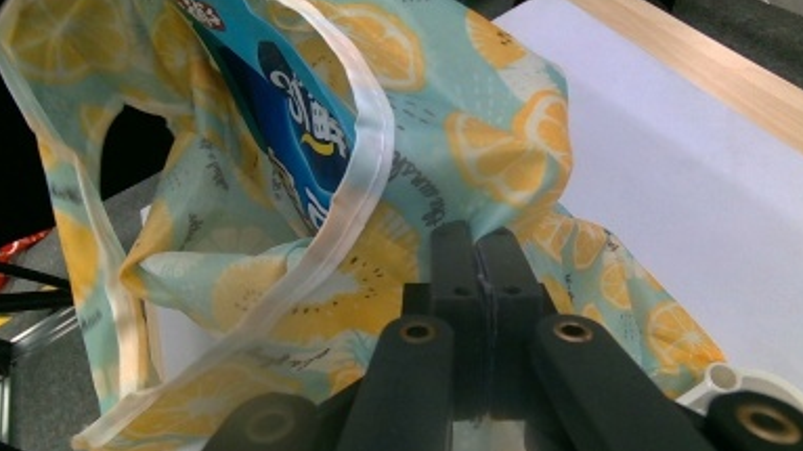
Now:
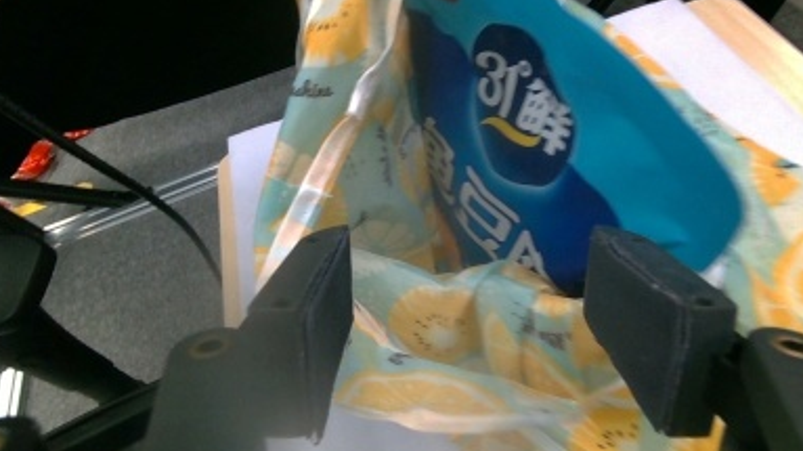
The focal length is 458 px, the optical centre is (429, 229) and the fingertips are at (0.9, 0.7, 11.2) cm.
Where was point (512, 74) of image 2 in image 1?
[296, 88]
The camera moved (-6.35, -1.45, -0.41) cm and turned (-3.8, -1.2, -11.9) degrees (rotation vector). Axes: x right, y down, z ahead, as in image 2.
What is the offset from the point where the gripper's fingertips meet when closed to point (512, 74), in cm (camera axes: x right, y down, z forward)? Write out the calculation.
Same point in image 1: (296, 88)
Lens distortion: small
Without the rotation = (296, 88) rotated by (3.8, 1.2, 11.9) degrees = (339, 31)
Parallax in x = 339 - 512 = -173 px
Pixels from centre = 339 - 429 = -90 px
Depth = (focal length · move right - pixels from centre · move ahead) / parallax = (458 · (-6.35) - (-90) · (-0.41)) / (-173) = (-2908.3 - 36.9) / (-173) = -2945.2 / (-173) = 17.0 cm
Right of the camera = (x - centre x) · depth / focal length = (512 - 429) · 17.0 / 458 = 3.1 cm
Down from the camera = (y - centre y) · depth / focal length = (74 - 229) · 17.0 / 458 = -5.8 cm
From the fingertips = (right, down, depth) - fingertips = (3.1, -5.8, 17.0) - (0.9, 0.7, 11.2) = (2.2, -6.5, 5.8) cm
Between the fingers? no
